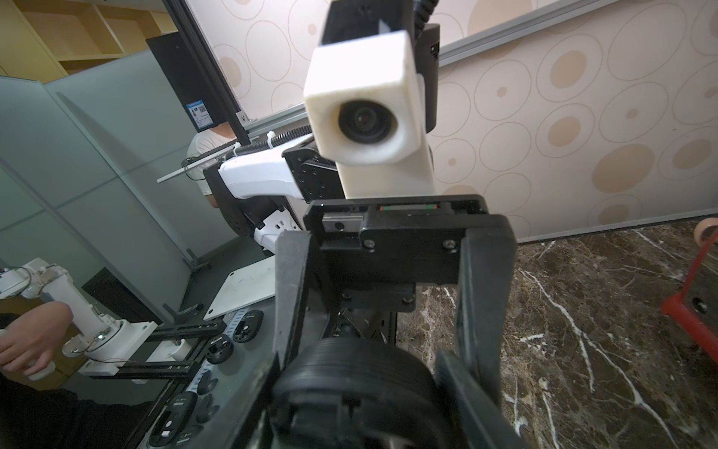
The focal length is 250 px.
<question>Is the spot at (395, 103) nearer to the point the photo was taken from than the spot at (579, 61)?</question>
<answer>Yes.</answer>
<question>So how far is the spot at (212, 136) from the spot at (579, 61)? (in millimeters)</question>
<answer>987 millimeters.</answer>
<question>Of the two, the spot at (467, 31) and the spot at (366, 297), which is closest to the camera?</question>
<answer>The spot at (366, 297).</answer>
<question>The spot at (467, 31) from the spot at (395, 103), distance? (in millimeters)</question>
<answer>522 millimeters.</answer>
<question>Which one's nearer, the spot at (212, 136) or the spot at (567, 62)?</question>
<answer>The spot at (567, 62).</answer>
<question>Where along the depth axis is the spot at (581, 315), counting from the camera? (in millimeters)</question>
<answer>433 millimeters.</answer>
